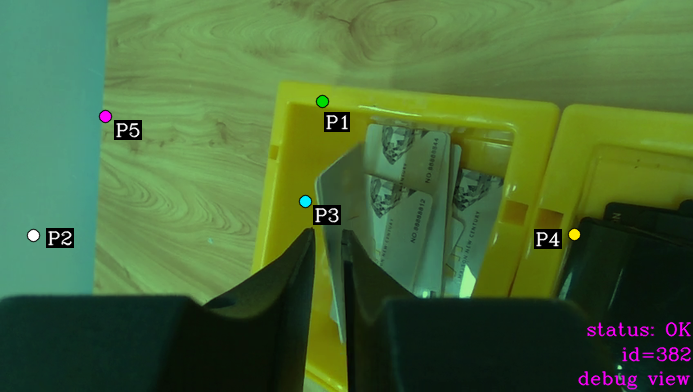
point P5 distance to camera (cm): 48.8
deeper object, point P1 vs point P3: point P3
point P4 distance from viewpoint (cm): 15.5
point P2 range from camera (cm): 48.6
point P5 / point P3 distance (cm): 44.9
